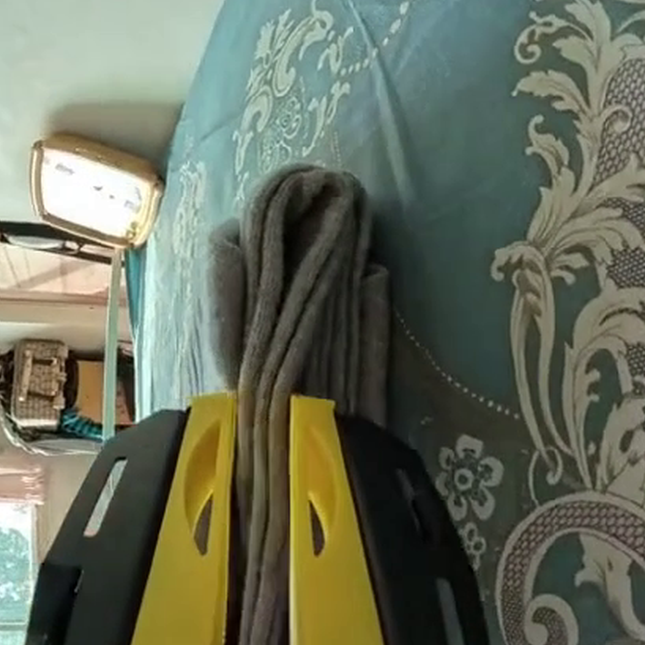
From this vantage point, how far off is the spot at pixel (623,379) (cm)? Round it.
The camera is separated from the spot at pixel (623,379) by 13 cm.
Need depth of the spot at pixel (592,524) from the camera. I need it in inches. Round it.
Seen from the camera, the spot at pixel (592,524) lies at a depth of 5 in.
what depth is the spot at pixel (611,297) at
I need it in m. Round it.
Relative to the camera, the spot at pixel (611,297) sits at a depth of 0.14 m.
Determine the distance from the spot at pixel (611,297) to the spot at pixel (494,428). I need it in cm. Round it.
As the crow flies, the spot at pixel (611,297) to the spot at pixel (494,428) is 7 cm.
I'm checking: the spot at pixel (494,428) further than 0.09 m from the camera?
Yep
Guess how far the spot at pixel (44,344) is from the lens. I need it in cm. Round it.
From the lens, the spot at pixel (44,344) is about 221 cm away.
